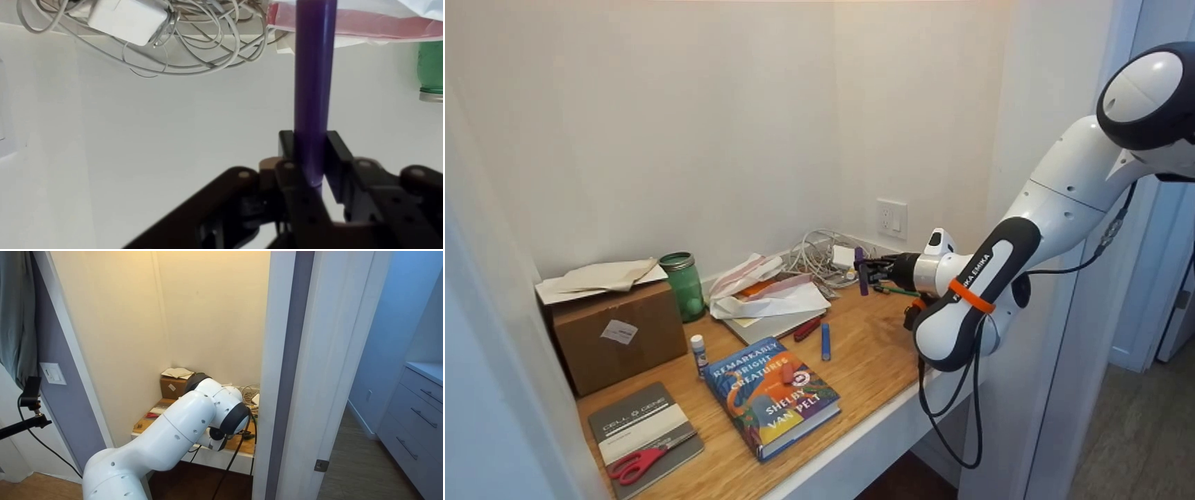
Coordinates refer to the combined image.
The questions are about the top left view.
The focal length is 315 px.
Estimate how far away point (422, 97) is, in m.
0.522
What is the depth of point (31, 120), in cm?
42.5
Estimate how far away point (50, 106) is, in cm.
46.2
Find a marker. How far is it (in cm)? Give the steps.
Location: (316, 73)
Edges: (295, 91), (330, 94)
Size in the image = √((330 − 295)² + (94 − 91)²) = 35 px
Actual size ≈ 1.6 cm
Depth = focal length × actual size ÷ size in the image = 315 × 1.6 ÷ 35 = 14.4 cm
